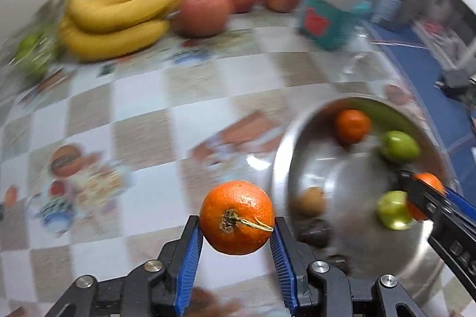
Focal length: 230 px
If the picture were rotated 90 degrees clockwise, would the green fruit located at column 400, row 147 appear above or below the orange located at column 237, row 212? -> below
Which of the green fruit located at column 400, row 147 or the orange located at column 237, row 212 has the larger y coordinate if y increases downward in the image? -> the orange
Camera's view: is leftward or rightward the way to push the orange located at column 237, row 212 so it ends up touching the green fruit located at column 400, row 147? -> rightward
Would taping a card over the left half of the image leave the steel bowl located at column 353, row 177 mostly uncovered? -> yes
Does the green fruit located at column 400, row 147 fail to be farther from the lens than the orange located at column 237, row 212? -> no
